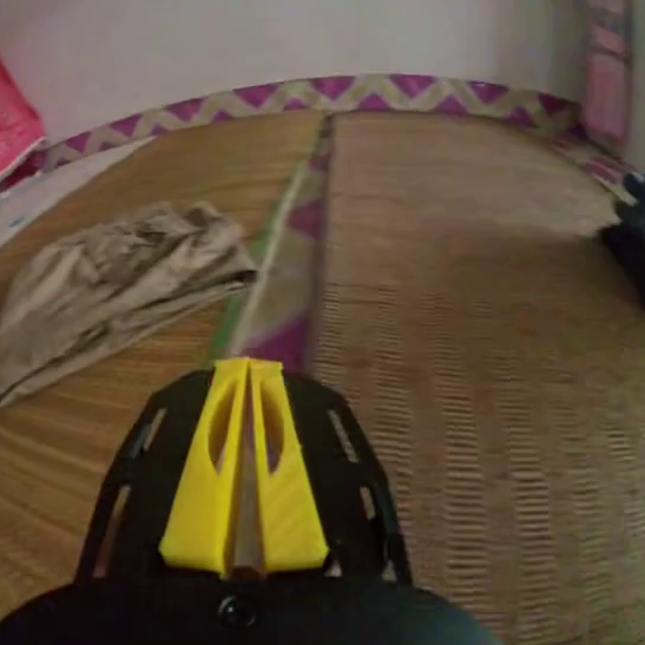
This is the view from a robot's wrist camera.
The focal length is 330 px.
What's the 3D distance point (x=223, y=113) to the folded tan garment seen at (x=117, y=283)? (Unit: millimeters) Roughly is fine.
About 1958 millimetres apart.

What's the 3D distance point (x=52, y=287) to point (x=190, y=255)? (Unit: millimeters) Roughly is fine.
About 314 millimetres apart.

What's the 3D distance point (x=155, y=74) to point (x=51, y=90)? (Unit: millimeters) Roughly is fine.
About 932 millimetres apart.

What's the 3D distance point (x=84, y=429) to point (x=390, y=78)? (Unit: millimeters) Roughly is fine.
About 2308 millimetres apart.

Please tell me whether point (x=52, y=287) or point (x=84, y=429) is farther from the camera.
Point (x=52, y=287) is farther.

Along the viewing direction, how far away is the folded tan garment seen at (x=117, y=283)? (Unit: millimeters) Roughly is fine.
Its depth is about 477 millimetres.

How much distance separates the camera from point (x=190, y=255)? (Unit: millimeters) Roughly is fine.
It's 528 millimetres away.

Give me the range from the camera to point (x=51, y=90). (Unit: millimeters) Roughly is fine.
Around 1630 millimetres.

